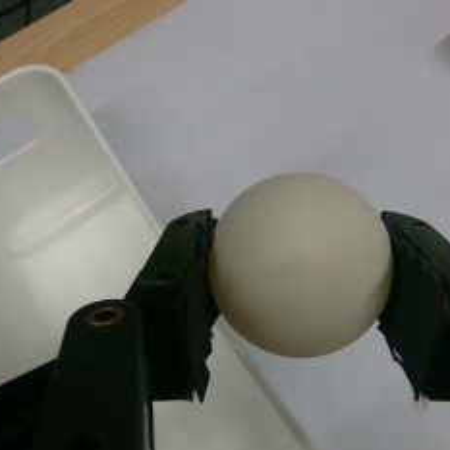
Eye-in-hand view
Q1. Is the smooth cream ball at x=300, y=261 more or less of a hazard to an arm working on the right side of the view than to one on the left?
A1. more

Q2. Which side of the frame should the arm head for if it wants to avoid the smooth cream ball: right or left?
A2. left

